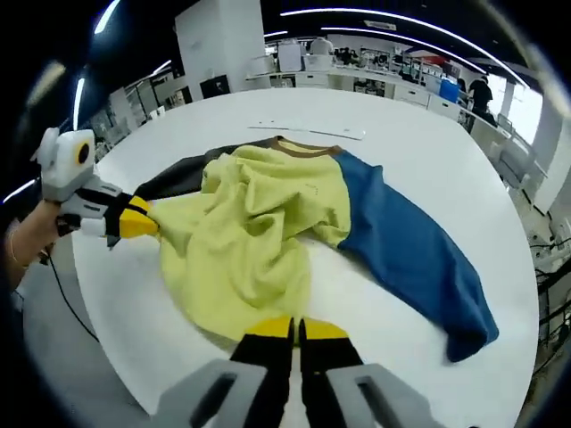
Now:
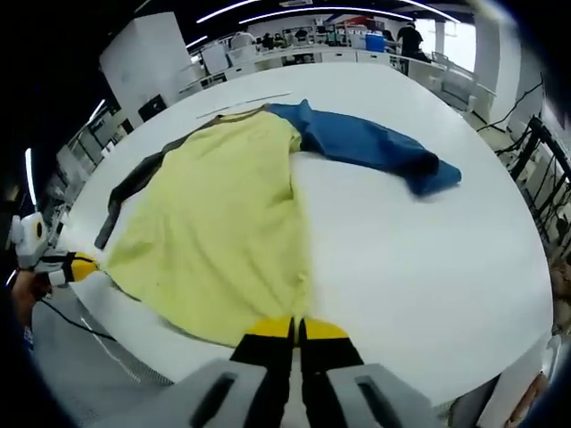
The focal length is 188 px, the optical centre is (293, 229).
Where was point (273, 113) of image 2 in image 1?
[338, 165]
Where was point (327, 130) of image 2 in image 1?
[395, 232]
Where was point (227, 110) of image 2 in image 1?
[289, 132]
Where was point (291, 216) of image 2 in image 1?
hidden
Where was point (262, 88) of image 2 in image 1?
[332, 115]
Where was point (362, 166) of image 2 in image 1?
[413, 308]
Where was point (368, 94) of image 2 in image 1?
[446, 172]
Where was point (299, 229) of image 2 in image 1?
hidden
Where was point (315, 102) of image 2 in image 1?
[389, 166]
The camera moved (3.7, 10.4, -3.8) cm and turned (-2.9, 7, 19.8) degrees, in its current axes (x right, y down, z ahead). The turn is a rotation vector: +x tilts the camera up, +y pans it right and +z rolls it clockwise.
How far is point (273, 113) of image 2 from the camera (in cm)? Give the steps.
Same point in image 1: (338, 165)
Lens distortion: too large to triangulate
Estimated depth ≈ 31.3 cm
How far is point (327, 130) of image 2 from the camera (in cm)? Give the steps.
Same point in image 1: (395, 232)
Lens distortion: too large to triangulate
Estimated depth ≈ 24.8 cm
